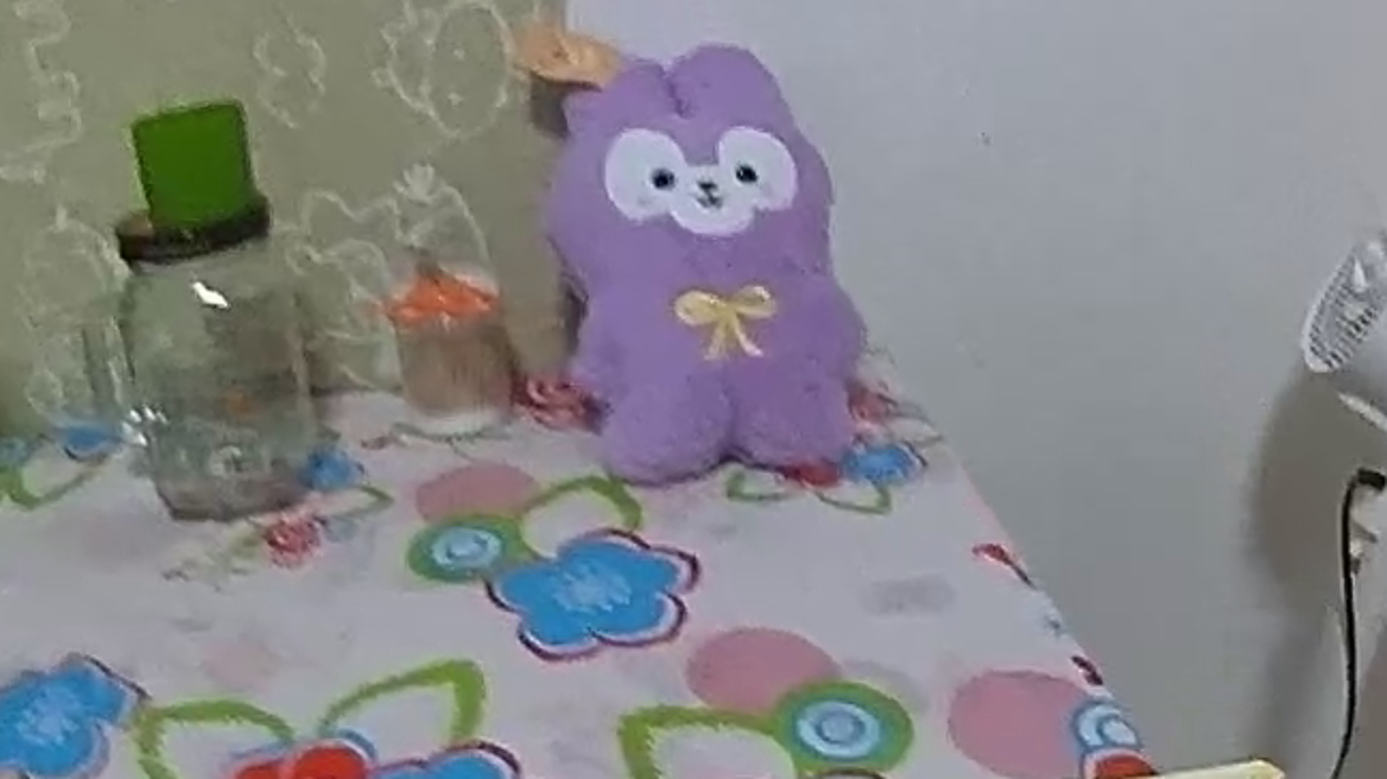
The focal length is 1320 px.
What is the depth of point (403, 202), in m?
0.679
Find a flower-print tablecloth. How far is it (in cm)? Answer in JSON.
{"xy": [234, 649], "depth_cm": 50.6}
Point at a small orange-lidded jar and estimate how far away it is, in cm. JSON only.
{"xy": [452, 343], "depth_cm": 62.9}
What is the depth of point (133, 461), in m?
0.666
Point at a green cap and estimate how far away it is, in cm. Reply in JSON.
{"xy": [197, 165], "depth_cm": 53.0}
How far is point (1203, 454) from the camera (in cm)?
80.1
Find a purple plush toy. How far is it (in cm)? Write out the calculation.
Pixel: (709, 264)
Edges: (558, 264), (833, 246)
Size in the image = √((833 − 558)² + (264 − 246)²) = 276 px
Physical size ≈ 13.1 cm
Distance = focal length × physical size ÷ size in the image = 1320 × 13.1 ÷ 276 = 62.7 cm
